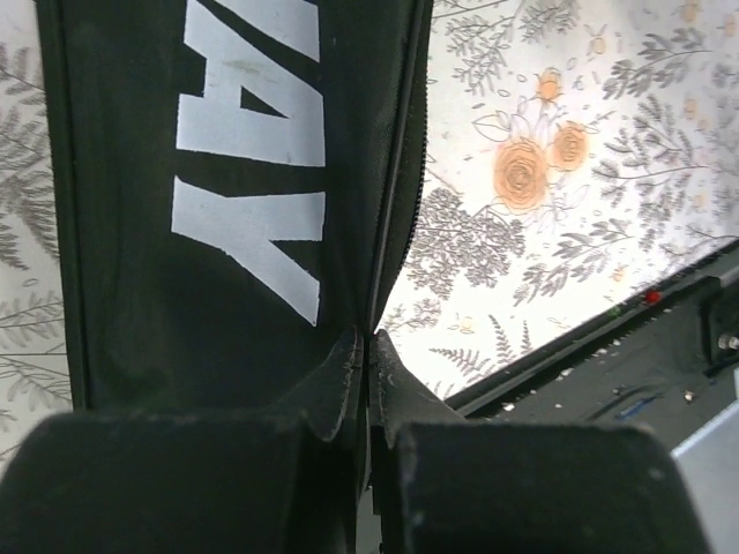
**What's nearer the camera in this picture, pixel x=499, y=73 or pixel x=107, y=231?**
pixel x=107, y=231

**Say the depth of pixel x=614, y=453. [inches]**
1.2

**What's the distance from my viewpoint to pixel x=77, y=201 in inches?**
6.6

